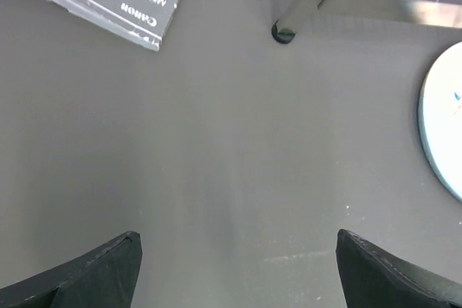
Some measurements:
If this photo were mirrored left to right, would the grey booklet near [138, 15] end up on the left half? Answer in JSON.
Answer: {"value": "no"}
If the photo were rotated 360 degrees, which side would the grey booklet end up on, right or left? Answer in JSON.
Answer: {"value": "left"}
